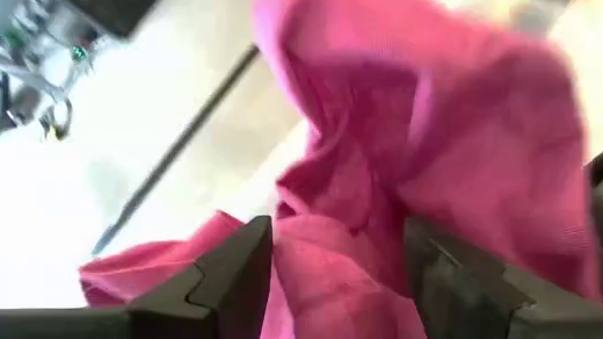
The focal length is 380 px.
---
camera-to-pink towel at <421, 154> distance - 11.3cm
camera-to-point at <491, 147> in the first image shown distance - 11.1cm
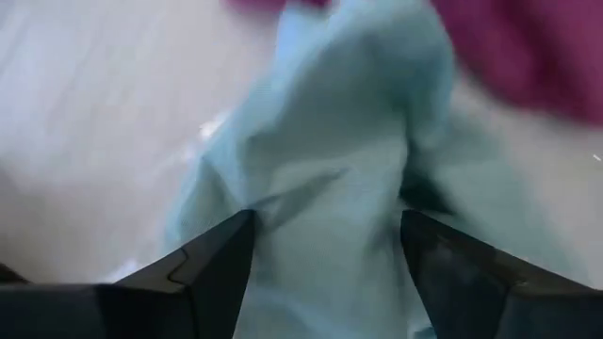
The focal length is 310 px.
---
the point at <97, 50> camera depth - 16.3cm
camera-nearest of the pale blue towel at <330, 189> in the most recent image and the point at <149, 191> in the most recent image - The pale blue towel at <330, 189> in the most recent image
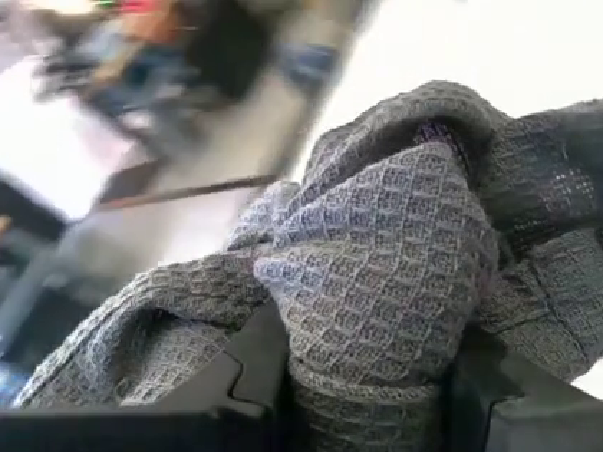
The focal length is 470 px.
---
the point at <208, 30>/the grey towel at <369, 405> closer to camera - The grey towel at <369, 405>
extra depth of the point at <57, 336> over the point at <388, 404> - 275.6cm
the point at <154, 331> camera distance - 10.0cm
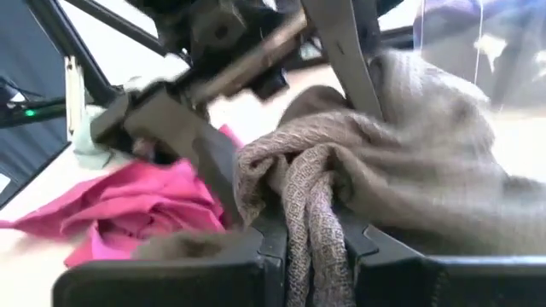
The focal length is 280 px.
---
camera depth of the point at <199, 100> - 15.1cm
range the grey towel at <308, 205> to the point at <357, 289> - 3.1cm
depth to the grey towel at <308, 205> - 8.7cm
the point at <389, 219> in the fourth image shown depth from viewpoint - 11.5cm
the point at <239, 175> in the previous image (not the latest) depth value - 296.0cm
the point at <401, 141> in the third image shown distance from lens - 9.2cm
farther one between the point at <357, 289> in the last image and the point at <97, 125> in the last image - The point at <97, 125> in the last image
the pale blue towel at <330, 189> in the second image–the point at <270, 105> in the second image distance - 3.4cm
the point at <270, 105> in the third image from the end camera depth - 9.8cm
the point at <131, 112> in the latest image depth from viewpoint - 13.4cm
